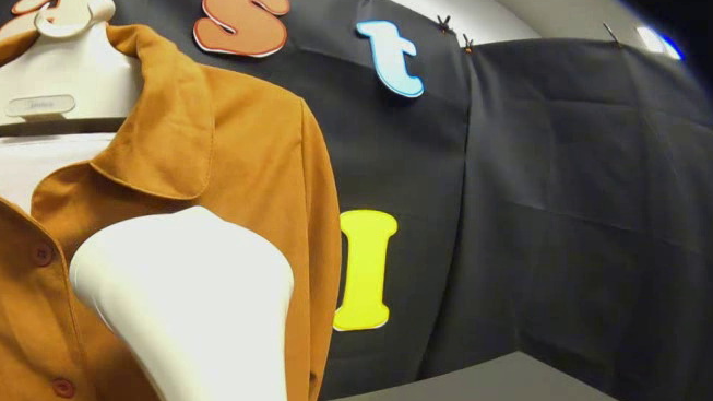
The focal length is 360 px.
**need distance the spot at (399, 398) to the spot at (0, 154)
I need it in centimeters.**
53.4 centimeters.

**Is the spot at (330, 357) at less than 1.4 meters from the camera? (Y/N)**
Y.

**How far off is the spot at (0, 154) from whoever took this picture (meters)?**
0.142 meters.

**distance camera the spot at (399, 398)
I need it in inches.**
16.6 inches.

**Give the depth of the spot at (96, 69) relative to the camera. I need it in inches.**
7.8 inches.

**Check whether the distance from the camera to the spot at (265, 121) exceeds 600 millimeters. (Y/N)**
N.

